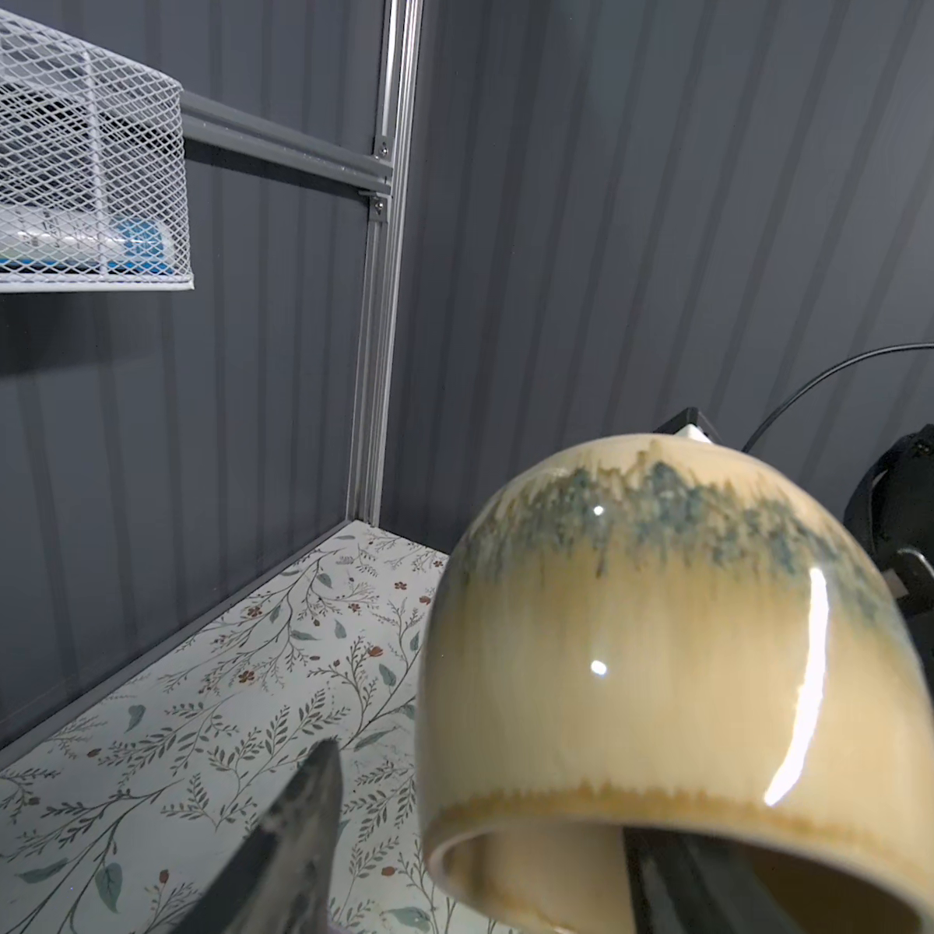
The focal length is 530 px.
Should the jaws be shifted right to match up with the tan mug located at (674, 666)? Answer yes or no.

yes

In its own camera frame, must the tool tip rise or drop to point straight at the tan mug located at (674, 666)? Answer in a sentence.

Go up.

